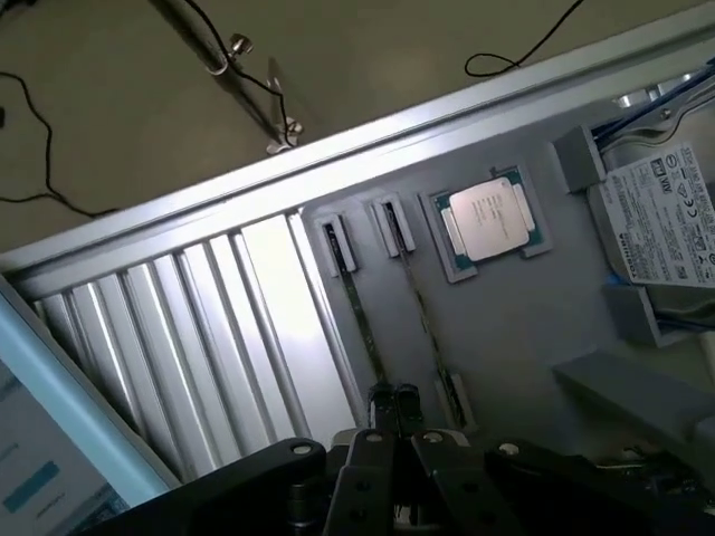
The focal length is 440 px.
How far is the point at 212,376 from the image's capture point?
11.23 inches

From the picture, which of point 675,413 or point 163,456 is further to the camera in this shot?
point 163,456

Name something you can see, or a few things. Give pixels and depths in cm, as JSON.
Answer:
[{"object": "processor chip", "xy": [487, 220], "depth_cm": 25.7}, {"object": "hard drive", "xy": [669, 218], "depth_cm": 19.4}, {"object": "grey holder tray", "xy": [526, 325], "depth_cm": 26.7}]

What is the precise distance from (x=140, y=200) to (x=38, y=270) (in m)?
0.978

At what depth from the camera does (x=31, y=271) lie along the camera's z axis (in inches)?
11.44

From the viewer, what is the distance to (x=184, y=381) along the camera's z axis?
0.285 m

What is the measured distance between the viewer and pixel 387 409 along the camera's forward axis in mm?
133

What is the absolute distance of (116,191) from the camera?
1178 mm

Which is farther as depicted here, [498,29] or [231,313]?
[498,29]

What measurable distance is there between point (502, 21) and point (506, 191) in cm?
109.0

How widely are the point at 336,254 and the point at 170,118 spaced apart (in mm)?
1114

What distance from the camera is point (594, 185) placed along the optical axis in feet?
0.807

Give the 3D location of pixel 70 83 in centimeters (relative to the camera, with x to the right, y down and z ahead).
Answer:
(-77.7, -51.7, 118.3)

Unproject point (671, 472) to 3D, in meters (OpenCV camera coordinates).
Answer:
(0.150, 0.095, 0.207)

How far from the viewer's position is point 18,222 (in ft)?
3.918

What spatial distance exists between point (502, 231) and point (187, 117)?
1128mm

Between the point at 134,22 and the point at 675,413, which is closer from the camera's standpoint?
the point at 675,413

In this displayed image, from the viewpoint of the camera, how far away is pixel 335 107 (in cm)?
113.5
